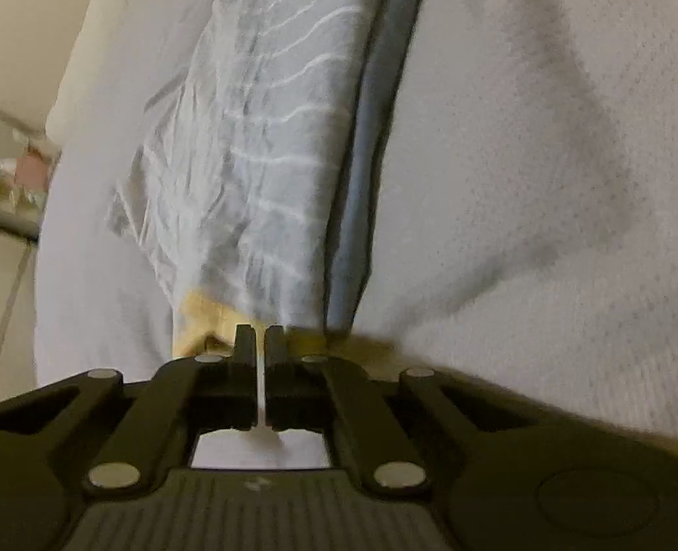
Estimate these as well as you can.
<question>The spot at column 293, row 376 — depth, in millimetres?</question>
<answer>Roughly 107 millimetres from the viewpoint.</answer>
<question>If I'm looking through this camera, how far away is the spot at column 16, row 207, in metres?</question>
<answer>Close to 1.79 metres.</answer>
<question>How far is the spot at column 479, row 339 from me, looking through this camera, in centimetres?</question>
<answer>About 10 centimetres from the camera.</answer>
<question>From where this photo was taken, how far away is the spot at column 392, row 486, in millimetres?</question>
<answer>Maybe 65 millimetres.</answer>
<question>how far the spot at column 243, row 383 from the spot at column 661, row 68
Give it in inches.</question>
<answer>It comes to 4 inches.</answer>
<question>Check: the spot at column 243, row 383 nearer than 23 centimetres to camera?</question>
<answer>Yep.</answer>
